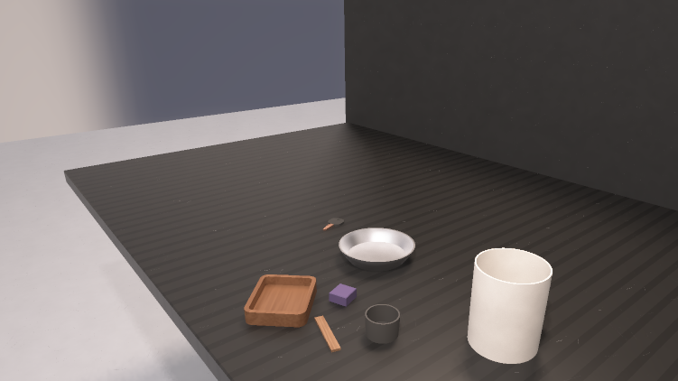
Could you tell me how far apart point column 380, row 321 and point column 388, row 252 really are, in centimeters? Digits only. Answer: 17.0
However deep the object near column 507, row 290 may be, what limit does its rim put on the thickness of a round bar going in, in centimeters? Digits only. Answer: 7.3
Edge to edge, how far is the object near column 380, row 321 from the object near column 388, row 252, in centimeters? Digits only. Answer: 10.4
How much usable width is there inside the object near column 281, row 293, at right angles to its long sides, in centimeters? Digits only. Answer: 6.2
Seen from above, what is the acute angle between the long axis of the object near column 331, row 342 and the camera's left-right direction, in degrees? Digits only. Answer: 71
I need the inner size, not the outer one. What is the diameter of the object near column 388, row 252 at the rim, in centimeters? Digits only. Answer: 10.6
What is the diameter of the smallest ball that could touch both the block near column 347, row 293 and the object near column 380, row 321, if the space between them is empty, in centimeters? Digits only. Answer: 4.7
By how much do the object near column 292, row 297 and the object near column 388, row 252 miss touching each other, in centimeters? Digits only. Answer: 6.4
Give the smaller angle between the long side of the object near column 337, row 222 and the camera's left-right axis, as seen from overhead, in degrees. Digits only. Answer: 56
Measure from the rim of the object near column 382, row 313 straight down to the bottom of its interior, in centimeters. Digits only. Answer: 2.2
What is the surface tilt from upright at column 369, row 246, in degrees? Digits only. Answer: 89
